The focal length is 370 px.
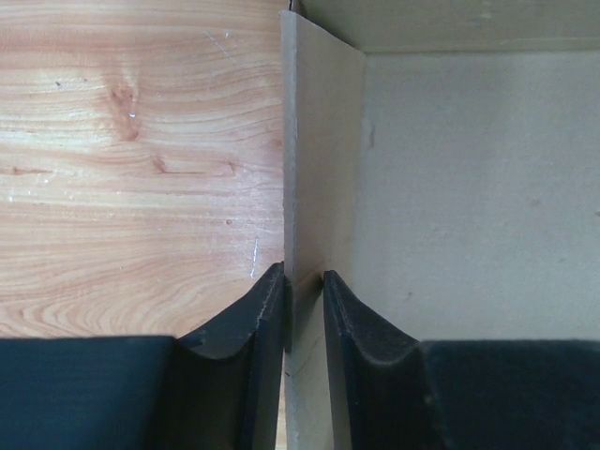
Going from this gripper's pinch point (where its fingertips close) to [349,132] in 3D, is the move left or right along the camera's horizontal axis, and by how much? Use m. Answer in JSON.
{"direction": "right", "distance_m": 0.020}

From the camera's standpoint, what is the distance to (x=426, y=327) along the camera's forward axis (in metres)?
0.190

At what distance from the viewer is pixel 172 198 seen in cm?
18.5

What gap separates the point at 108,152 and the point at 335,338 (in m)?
0.154

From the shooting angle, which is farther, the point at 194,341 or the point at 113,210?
the point at 113,210

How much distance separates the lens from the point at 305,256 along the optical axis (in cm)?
13.6

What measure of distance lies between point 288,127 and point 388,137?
6.4 cm

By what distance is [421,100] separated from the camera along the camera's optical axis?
16.3 centimetres

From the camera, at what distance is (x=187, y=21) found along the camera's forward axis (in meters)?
0.164

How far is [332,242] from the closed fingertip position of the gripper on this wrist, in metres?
0.020

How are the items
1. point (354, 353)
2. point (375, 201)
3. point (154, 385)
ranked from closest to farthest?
point (154, 385) → point (354, 353) → point (375, 201)

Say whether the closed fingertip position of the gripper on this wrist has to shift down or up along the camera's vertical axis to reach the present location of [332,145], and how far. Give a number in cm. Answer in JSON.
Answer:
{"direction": "up", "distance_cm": 5.1}

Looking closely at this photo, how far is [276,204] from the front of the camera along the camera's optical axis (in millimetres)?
183

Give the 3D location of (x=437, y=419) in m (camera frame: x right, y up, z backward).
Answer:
(0.011, -0.016, -0.031)

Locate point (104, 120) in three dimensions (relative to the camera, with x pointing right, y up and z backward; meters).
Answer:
(-0.099, 0.053, -0.178)

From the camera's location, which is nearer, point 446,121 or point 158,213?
point 446,121

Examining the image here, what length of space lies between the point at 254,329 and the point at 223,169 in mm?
113

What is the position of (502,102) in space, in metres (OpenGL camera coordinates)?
(0.087, 0.056, -0.161)

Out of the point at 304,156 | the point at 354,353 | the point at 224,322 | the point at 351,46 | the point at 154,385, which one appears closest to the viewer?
the point at 154,385

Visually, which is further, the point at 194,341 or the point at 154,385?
the point at 194,341

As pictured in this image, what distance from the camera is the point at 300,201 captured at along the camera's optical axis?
129 millimetres

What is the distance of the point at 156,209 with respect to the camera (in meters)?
0.187

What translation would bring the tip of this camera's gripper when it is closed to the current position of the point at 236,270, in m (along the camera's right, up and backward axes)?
(-0.035, -0.004, -0.043)

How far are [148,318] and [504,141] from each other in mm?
203

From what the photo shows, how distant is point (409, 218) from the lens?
177 millimetres

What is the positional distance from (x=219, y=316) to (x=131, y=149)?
0.408 feet

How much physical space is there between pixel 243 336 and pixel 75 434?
0.051 metres
